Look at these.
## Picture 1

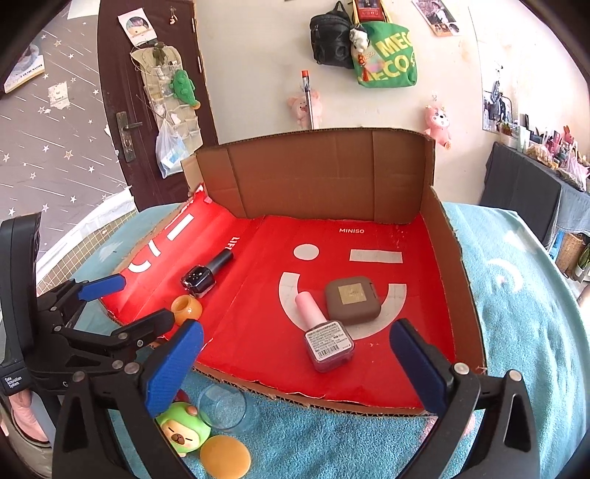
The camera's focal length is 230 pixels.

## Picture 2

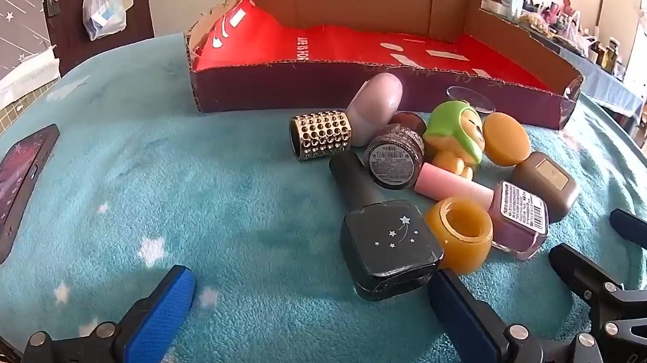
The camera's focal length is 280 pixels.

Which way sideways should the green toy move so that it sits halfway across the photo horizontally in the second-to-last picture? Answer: right
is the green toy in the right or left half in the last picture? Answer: right
